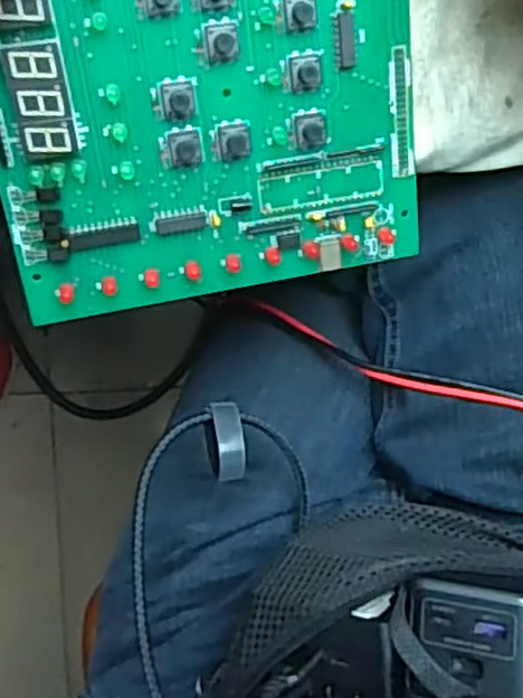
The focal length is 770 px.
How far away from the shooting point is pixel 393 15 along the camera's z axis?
0.921ft

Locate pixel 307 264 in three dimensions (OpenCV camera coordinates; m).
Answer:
(0.019, -0.035, 0.318)

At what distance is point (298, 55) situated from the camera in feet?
0.919

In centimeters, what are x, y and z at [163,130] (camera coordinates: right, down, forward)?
(-3.6, -8.1, 28.2)

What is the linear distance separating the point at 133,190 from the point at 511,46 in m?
0.159

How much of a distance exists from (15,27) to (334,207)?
134mm

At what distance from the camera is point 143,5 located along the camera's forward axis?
0.262 meters

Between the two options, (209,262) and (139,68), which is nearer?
(139,68)

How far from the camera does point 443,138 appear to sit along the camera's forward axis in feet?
1.022

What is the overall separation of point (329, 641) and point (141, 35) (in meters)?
0.257

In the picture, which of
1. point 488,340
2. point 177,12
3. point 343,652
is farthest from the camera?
point 488,340

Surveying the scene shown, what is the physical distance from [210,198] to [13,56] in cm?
8.6

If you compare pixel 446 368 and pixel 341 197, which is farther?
pixel 446 368

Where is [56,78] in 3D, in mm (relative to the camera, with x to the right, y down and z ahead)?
(-70, -93, 262)

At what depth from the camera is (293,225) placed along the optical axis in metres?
0.310

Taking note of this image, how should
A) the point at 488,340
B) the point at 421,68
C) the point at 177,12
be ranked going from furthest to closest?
the point at 488,340, the point at 421,68, the point at 177,12

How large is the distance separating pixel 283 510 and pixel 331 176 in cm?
19.1

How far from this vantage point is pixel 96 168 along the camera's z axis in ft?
0.933

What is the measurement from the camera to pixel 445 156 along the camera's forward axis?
12.59 inches

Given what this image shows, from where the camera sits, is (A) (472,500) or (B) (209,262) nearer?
(B) (209,262)

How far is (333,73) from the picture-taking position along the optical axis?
11.23 inches

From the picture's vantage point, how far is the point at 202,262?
1.014 feet

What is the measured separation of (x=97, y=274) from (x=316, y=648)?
0.184 meters
